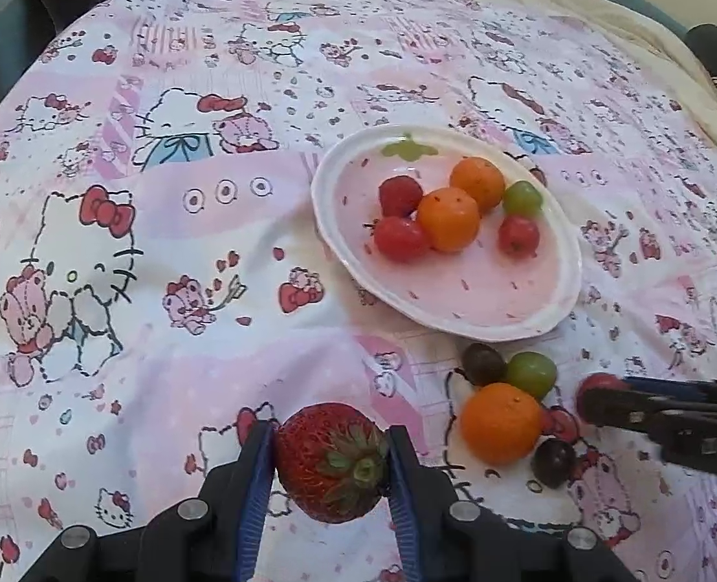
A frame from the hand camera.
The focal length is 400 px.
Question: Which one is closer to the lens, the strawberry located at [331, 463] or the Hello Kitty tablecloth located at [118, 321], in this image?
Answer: I'd say the strawberry.

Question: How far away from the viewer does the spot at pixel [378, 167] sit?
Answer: Roughly 30.1 cm from the viewpoint.

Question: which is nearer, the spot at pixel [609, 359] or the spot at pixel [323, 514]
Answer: the spot at pixel [323, 514]

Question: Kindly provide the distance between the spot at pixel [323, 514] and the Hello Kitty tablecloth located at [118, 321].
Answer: 17.3 cm or so.

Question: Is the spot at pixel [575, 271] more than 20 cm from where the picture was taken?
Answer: Yes.

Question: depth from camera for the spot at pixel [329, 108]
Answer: The camera is 32.9 cm from the spot at pixel [329, 108].

